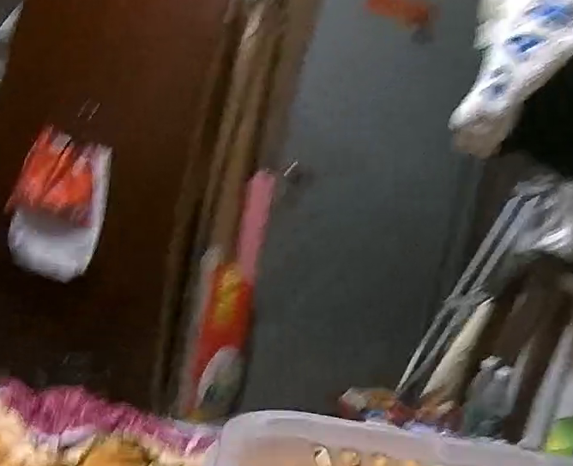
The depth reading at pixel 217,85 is 2.41 m.
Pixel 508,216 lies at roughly 1.80 m from the camera.
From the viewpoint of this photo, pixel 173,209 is 2.26 m away.
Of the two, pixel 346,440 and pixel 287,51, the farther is pixel 287,51.
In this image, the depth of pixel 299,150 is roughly 2.60 m.
